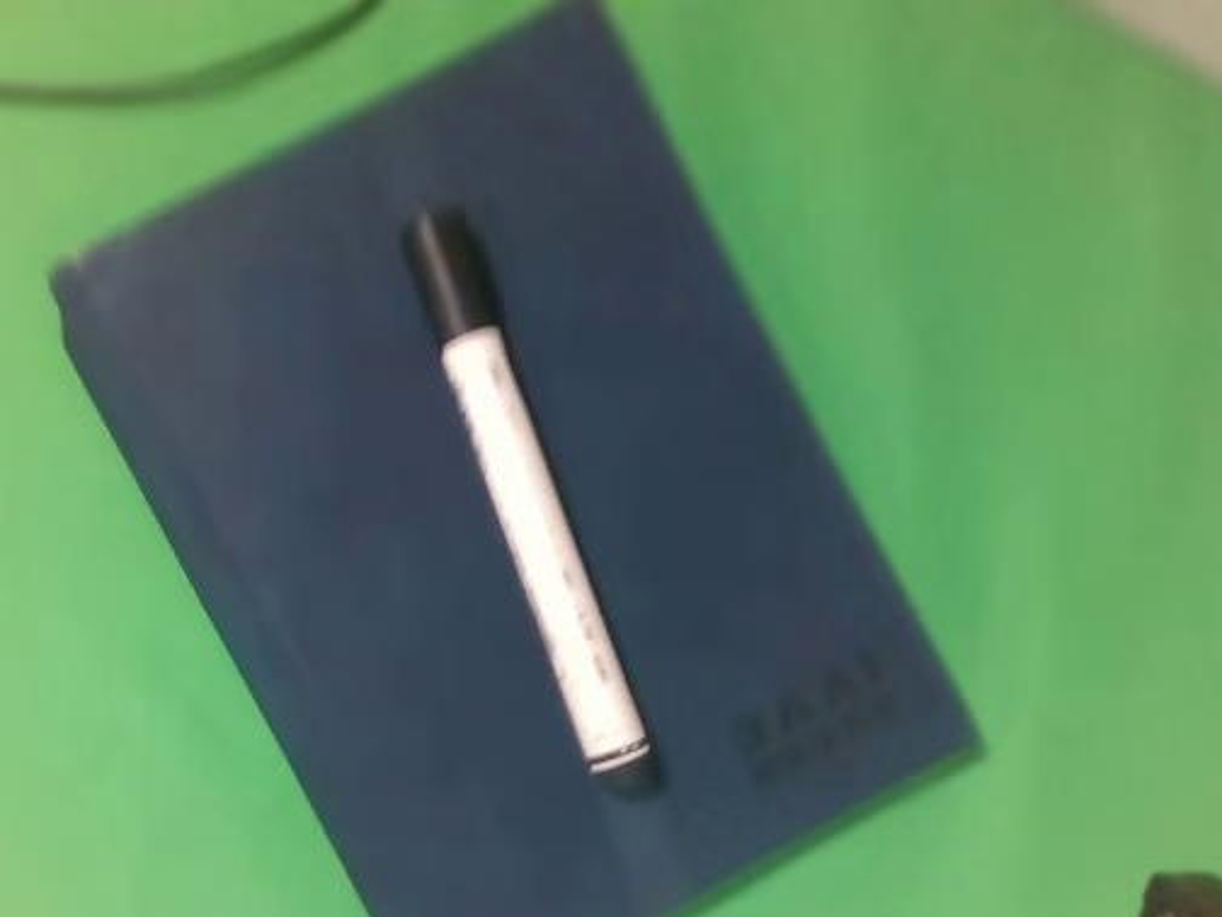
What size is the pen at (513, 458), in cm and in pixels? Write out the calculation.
Actual span ≈ 15.1 cm
Edges: (430, 212), (624, 781)
Span in pixels = √((624 - 430)² + (781 - 212)²) = 601 px
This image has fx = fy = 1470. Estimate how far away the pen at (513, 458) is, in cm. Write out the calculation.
Depth = focal length · actual span / span in pixels = 1470 · 15.1 / 601 = 36.9 cm
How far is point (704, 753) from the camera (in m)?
0.375
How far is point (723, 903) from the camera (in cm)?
39.1
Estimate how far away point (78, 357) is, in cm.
37.4
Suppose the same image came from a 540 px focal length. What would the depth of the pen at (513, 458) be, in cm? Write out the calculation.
Depth = focal length · actual span / span in pixels = 540 · 15.1 / 601 = 13.6 cm
